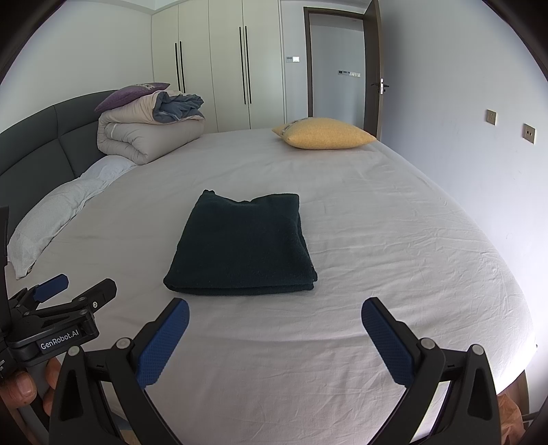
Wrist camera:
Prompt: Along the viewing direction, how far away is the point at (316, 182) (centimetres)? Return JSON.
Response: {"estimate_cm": 63.0}

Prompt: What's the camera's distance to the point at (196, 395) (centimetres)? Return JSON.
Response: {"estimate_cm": 19.1}

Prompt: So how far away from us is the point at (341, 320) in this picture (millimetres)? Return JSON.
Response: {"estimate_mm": 271}

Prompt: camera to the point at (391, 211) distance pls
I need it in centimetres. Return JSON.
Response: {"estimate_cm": 49.0}

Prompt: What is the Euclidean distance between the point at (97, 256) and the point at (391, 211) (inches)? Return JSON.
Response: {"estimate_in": 30.8}

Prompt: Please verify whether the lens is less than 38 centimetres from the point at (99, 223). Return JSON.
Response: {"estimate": false}

